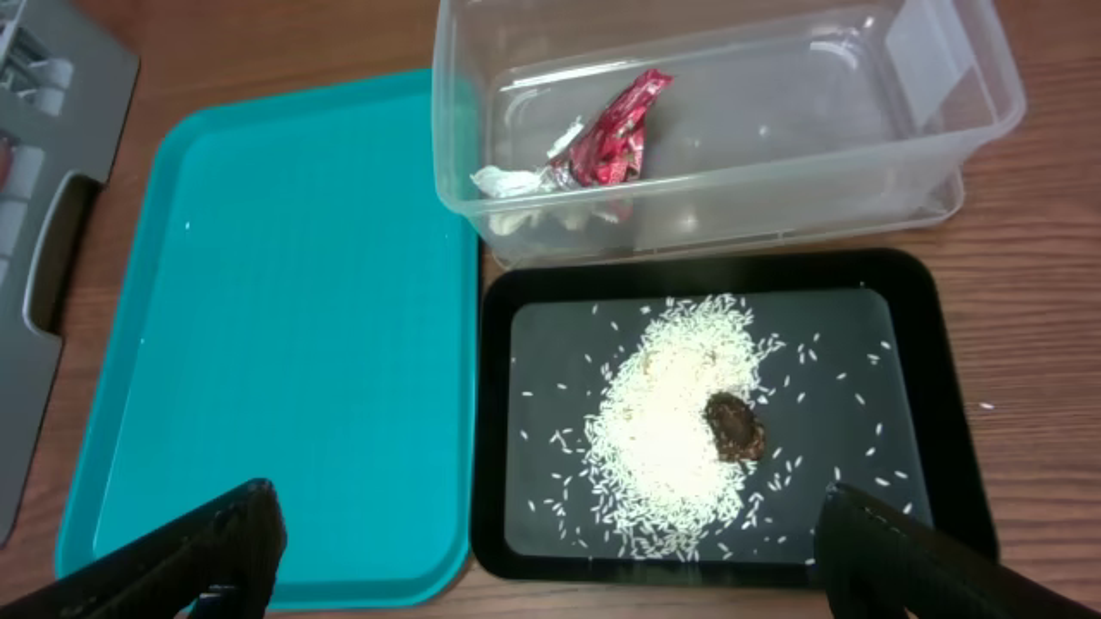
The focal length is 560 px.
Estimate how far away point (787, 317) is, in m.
0.363
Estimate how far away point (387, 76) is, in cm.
48.3
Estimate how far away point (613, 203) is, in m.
0.324
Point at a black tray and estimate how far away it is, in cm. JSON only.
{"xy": [847, 294], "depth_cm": 36.1}
